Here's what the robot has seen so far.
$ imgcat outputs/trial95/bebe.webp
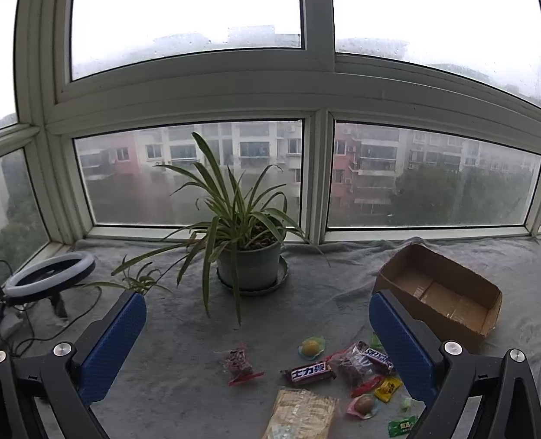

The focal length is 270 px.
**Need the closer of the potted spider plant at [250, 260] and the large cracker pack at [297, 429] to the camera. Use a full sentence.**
Of the potted spider plant at [250, 260] and the large cracker pack at [297, 429], the camera is closer to the large cracker pack.

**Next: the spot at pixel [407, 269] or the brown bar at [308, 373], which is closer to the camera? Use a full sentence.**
Measured from the camera, the closer of the spot at pixel [407, 269] and the brown bar at [308, 373] is the brown bar at [308, 373].

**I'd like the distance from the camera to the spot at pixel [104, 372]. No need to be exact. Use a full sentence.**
From the look of it, the spot at pixel [104, 372] is 7 cm from the camera.

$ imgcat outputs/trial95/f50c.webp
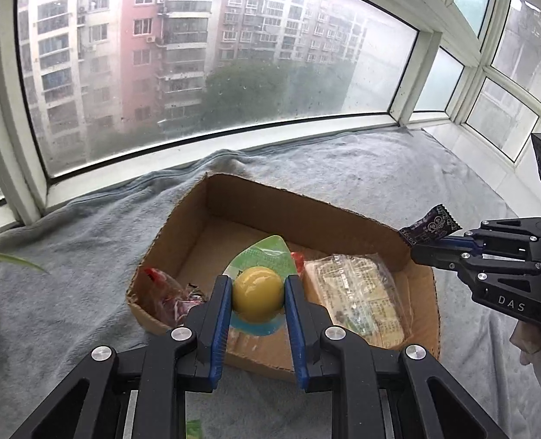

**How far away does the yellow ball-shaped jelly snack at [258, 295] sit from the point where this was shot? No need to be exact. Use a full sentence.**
In camera coordinates, the yellow ball-shaped jelly snack at [258, 295] has a depth of 11 cm.

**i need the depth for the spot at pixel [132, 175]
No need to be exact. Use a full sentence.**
Measured from the camera, the spot at pixel [132, 175] is 31 cm away.

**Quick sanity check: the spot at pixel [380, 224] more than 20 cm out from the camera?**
Yes.

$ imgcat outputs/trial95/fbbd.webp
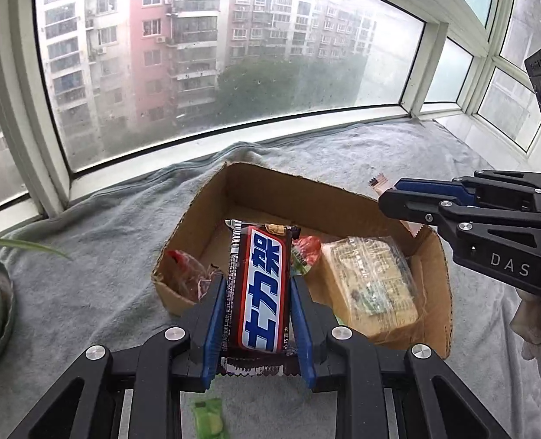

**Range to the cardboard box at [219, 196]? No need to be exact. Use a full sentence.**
The cardboard box at [219, 196] lies at roughly 29 cm from the camera.

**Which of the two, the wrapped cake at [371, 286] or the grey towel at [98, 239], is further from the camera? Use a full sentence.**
From the camera's viewpoint, the farther of the wrapped cake at [371, 286] and the grey towel at [98, 239] is the grey towel.

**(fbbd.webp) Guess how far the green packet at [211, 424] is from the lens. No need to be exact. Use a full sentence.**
Measured from the camera, the green packet at [211, 424] is 16 cm away.

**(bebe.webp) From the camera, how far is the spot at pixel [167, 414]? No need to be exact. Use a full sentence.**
Relative to the camera, the spot at pixel [167, 414] sits at a depth of 28 cm.

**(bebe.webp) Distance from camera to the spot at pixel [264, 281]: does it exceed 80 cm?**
No.

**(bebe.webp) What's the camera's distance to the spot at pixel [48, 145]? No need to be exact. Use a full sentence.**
Relative to the camera, the spot at pixel [48, 145] sits at a depth of 51 cm.

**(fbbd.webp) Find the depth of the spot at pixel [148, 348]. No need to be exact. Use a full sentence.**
The spot at pixel [148, 348] is at a depth of 7 cm.

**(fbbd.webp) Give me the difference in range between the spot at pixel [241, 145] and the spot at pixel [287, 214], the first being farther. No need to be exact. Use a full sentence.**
From the camera, the spot at pixel [241, 145] is more distant than the spot at pixel [287, 214] by 7 cm.

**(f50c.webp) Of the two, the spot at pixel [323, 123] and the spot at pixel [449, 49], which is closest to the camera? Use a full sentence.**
Comparing the spot at pixel [323, 123] and the spot at pixel [449, 49], the smaller distance from the camera belongs to the spot at pixel [323, 123].

